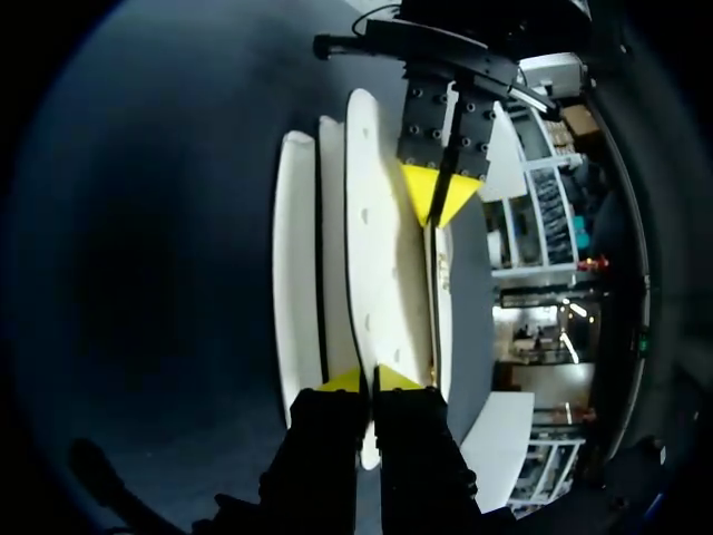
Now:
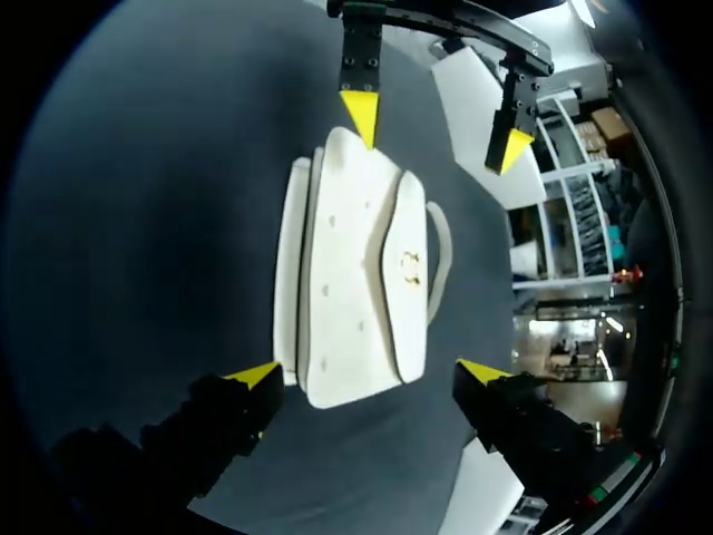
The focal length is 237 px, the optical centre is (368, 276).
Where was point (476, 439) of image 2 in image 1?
[467, 434]
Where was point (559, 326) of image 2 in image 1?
[520, 312]
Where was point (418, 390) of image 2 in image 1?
hidden
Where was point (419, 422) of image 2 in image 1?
hidden
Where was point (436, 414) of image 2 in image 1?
hidden
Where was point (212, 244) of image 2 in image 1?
[174, 251]
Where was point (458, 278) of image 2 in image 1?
[450, 275]
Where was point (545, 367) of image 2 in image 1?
[509, 352]
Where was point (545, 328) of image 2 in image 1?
[506, 314]
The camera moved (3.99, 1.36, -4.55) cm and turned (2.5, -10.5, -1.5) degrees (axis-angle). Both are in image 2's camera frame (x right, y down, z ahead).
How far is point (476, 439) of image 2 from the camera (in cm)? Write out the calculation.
Match in image 1: (467, 434)
Lens distortion: too large to triangulate
Depth by eye ≈ 38.5 cm
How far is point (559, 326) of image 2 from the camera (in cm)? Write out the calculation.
Match in image 1: (520, 312)
Lens distortion: too large to triangulate
Depth by eye ≈ 264.5 cm
